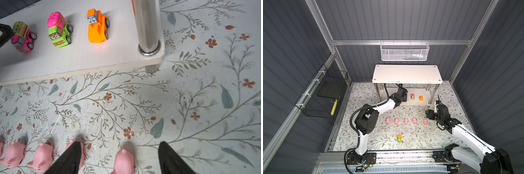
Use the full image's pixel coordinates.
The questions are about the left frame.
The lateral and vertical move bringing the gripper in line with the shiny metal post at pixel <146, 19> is 2.7 cm to the right and 9.2 cm up.
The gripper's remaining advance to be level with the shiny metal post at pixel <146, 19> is 5.4 cm.
